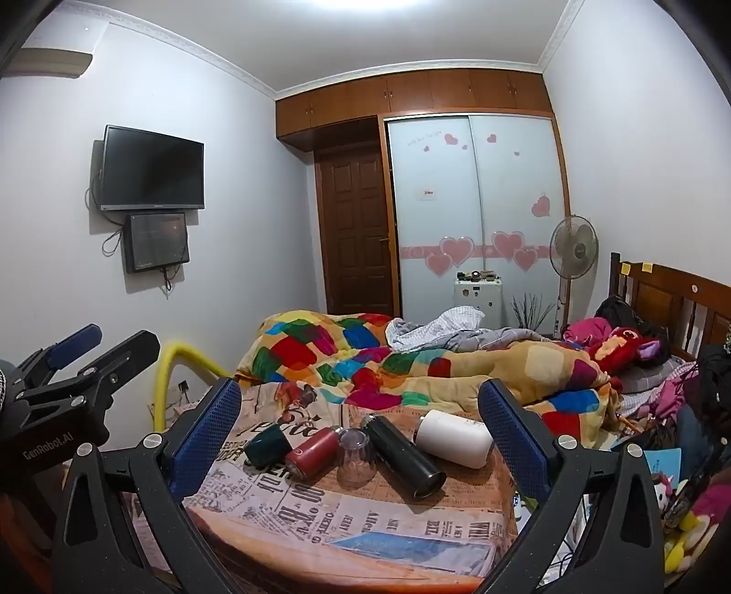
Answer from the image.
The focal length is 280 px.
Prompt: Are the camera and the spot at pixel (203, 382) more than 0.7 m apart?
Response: Yes

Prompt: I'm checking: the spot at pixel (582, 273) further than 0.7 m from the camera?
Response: Yes

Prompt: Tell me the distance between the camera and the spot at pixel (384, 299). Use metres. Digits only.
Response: 2.98

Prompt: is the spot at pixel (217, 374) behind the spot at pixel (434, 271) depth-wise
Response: No

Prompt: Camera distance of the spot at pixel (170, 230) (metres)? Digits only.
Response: 1.20

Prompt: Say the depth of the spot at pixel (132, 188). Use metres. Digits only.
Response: 0.94

